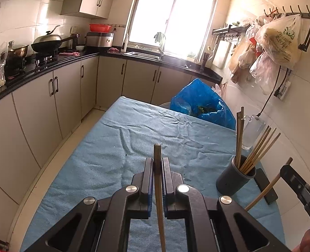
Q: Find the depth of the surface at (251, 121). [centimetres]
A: 49.5 centimetres
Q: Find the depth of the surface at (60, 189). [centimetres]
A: 22.4 centimetres
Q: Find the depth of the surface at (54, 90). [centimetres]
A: 83.2 centimetres
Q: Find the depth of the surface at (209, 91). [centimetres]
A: 83.4 centimetres
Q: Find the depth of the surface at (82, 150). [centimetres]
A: 33.3 centimetres
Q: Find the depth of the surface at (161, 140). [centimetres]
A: 45.5 centimetres
